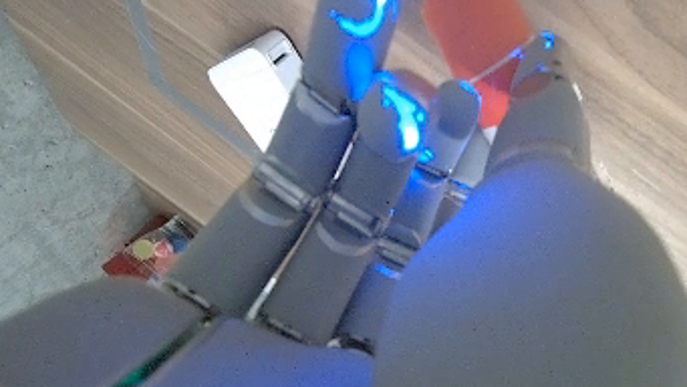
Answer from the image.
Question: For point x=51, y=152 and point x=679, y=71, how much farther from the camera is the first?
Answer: Roughly 58.6 cm farther from the camera.

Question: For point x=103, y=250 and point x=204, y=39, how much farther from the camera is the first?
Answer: Roughly 59.9 cm farther from the camera.

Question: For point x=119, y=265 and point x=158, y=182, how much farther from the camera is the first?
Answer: Roughly 28.4 cm farther from the camera.

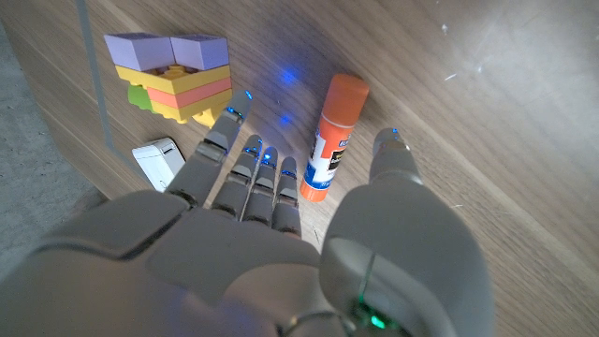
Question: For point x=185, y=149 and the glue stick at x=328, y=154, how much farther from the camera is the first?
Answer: Roughly 12.6 cm farther from the camera.

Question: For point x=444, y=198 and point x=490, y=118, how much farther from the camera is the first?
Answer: Roughly 3.8 cm farther from the camera.

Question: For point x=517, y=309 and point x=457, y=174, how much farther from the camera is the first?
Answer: Roughly 3.3 cm farther from the camera.

